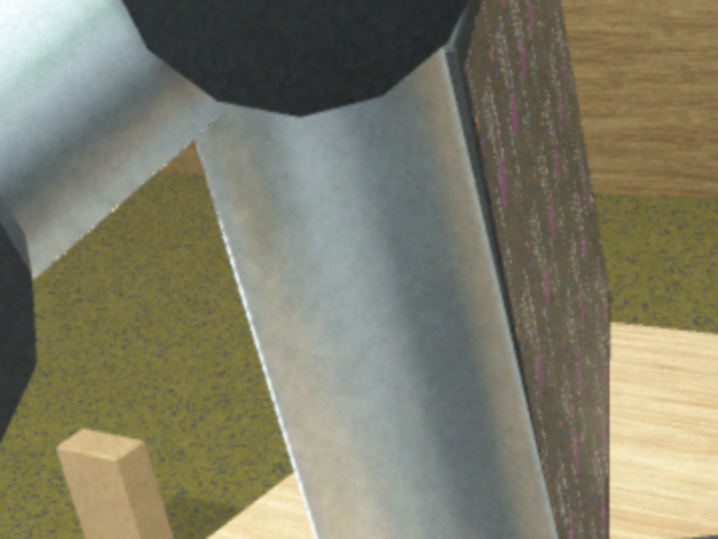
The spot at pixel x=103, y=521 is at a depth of 2450 millimeters.
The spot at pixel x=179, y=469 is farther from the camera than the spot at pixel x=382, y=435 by 2443 millimeters.
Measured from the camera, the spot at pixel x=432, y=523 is 479 millimeters away.
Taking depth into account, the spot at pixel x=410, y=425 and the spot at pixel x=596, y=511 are 359 millimeters apart.
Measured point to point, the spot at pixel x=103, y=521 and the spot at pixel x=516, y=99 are 1834 millimeters apart.
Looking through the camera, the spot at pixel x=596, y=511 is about 807 millimeters away.
